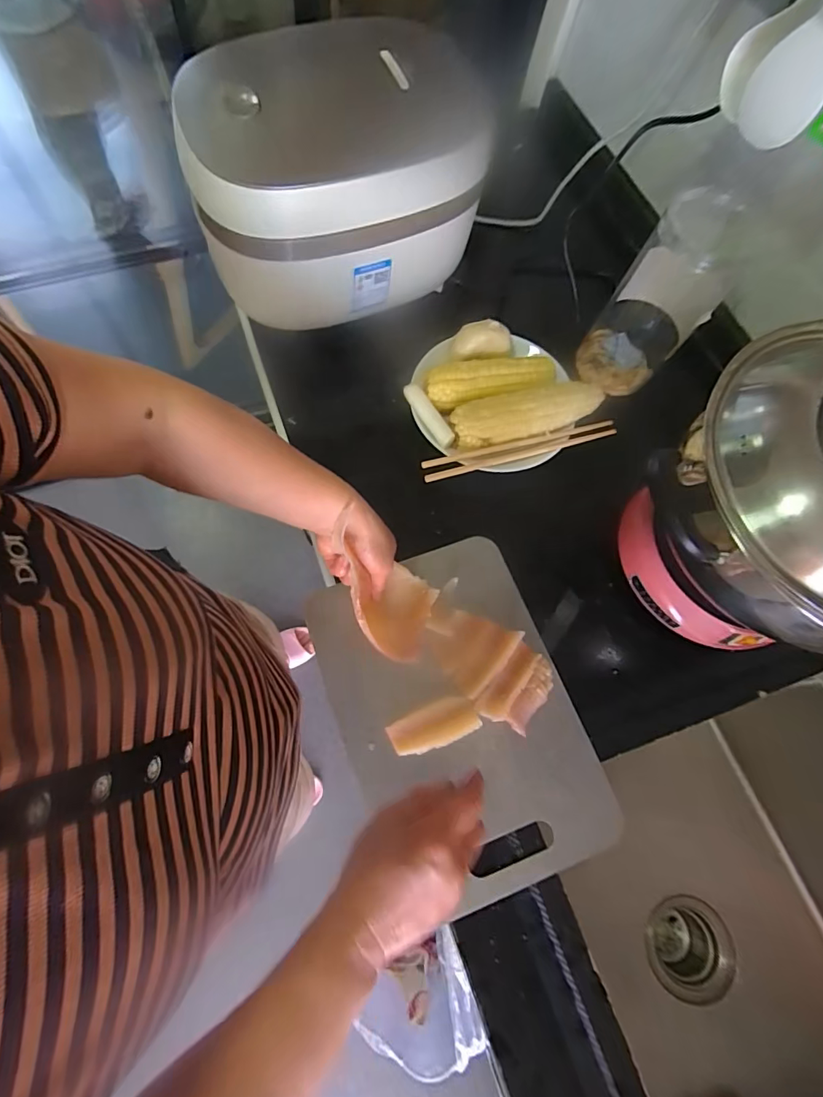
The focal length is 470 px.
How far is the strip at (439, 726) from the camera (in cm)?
47.2
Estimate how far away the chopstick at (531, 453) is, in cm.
53.7
